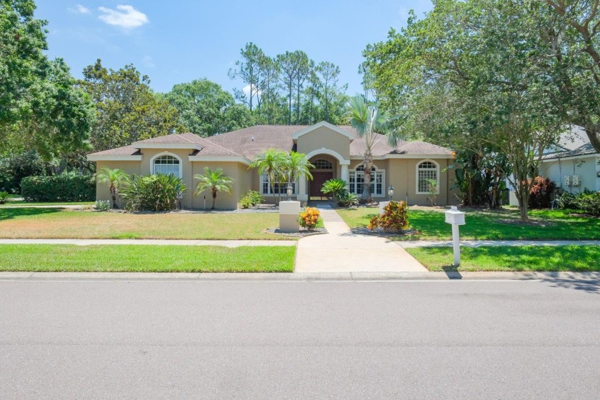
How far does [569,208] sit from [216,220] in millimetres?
18278

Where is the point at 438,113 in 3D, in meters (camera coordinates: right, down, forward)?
(5.47, -3.39, 16.41)

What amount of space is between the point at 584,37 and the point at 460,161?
1089cm

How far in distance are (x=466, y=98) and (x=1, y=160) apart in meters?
43.4

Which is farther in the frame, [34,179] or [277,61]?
[277,61]

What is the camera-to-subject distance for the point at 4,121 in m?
19.2

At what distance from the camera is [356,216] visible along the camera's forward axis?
19000 millimetres

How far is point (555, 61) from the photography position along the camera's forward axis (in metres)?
13.0

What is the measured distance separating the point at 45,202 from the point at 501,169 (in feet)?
103

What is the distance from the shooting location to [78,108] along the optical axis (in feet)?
72.9

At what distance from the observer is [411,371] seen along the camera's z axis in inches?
155

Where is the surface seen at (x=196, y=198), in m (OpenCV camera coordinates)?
(-5.73, -0.06, 22.97)

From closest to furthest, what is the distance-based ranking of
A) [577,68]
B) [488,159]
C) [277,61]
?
1. [577,68]
2. [488,159]
3. [277,61]

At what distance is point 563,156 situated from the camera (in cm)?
2319

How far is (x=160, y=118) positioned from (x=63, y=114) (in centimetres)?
1317

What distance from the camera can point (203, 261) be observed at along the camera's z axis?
29.2ft

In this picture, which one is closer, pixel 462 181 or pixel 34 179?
pixel 462 181

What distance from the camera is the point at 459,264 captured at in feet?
28.4

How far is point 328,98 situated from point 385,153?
2906 centimetres

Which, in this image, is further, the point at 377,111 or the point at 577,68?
the point at 377,111

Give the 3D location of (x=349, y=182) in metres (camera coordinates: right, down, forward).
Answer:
(3.34, -1.18, 28.02)

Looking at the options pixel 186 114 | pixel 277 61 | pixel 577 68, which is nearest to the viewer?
pixel 577 68

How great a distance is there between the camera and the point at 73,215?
1980cm
